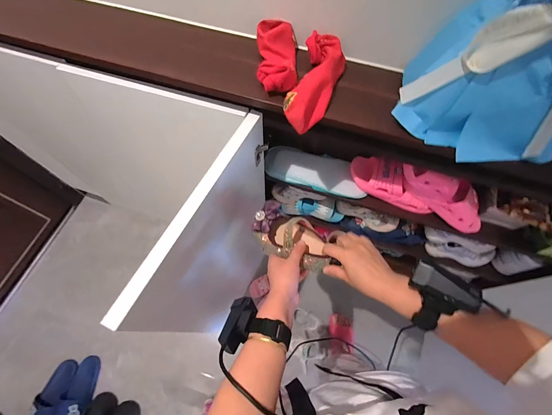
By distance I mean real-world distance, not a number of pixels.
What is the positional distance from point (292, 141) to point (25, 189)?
4.281 ft

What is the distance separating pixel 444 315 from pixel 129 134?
1212 millimetres

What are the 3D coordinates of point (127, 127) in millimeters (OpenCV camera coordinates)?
(-609, -328, 1081)

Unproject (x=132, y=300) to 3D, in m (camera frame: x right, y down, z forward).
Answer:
(-0.194, 0.125, 0.355)

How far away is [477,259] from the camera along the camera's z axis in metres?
0.85

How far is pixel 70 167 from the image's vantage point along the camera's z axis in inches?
48.01

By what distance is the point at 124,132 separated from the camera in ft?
3.55

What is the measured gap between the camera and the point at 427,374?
110.0cm

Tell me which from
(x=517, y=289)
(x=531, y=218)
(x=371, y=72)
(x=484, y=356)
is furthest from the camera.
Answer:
(x=517, y=289)

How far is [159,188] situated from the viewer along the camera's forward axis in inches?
52.34

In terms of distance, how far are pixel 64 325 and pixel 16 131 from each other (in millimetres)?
841

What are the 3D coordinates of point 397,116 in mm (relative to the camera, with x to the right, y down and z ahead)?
(193, -144, 417)

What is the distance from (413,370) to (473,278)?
1.757 feet

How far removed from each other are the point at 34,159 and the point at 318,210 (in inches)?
51.02

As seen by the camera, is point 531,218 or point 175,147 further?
point 175,147

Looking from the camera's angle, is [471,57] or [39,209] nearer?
[471,57]

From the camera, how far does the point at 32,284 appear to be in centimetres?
122.4

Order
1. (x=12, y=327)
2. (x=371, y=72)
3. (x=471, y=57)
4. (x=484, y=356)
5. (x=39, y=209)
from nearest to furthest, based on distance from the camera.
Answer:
(x=484, y=356) < (x=471, y=57) < (x=371, y=72) < (x=12, y=327) < (x=39, y=209)

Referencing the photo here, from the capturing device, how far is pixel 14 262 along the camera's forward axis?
124.8cm

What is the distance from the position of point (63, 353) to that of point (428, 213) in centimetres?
149.3

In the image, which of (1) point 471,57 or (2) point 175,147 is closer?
(1) point 471,57

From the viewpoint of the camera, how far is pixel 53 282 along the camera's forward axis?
1241 mm

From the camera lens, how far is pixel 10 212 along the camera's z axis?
1211mm
